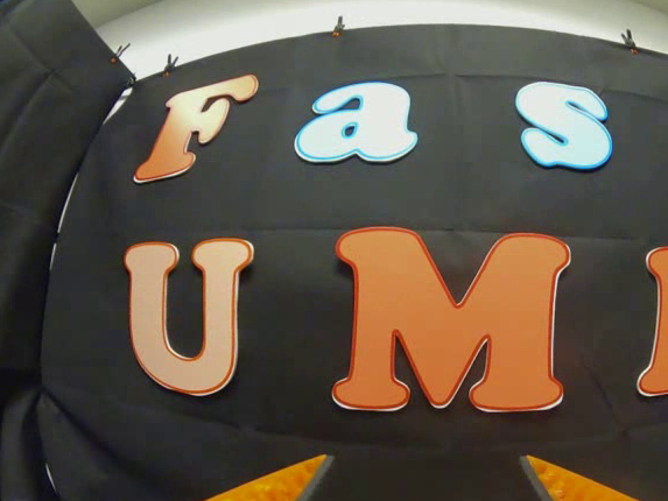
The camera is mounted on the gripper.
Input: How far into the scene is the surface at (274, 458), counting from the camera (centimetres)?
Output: 56.8
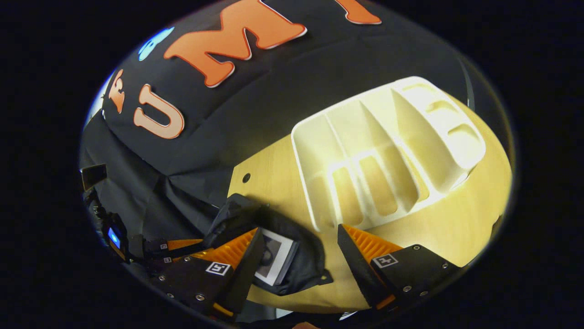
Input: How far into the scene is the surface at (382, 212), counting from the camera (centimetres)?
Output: 25.5
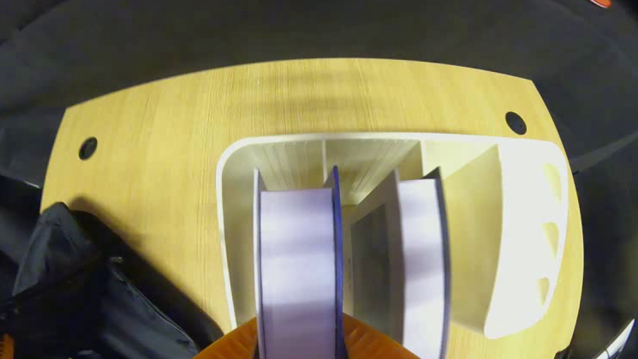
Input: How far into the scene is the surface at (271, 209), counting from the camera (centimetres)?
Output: 12.2
